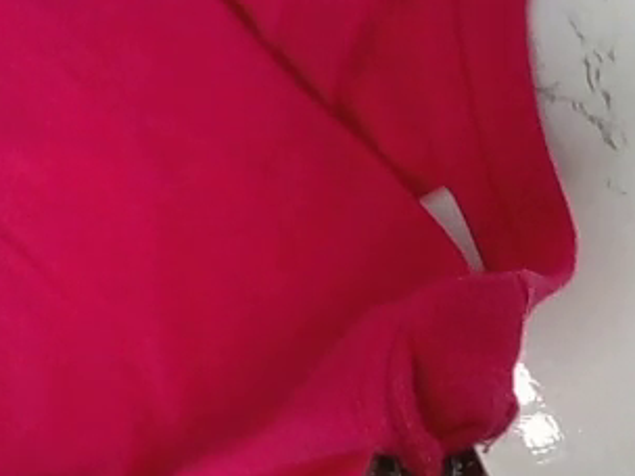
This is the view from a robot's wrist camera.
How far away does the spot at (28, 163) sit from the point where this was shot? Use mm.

259

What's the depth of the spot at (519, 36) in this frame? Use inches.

7.7

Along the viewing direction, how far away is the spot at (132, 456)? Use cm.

27.6

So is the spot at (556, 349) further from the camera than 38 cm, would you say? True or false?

False.

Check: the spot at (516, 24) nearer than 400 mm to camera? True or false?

True.

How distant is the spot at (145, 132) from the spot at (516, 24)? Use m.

0.107

